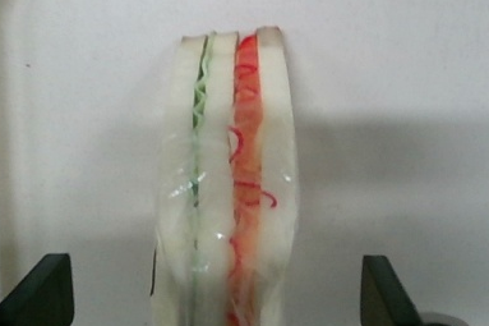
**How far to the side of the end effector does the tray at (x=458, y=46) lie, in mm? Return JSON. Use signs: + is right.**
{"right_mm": 107}

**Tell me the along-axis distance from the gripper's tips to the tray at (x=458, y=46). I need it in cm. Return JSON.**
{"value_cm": 8.0}

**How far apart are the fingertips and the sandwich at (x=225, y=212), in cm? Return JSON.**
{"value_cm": 1.6}

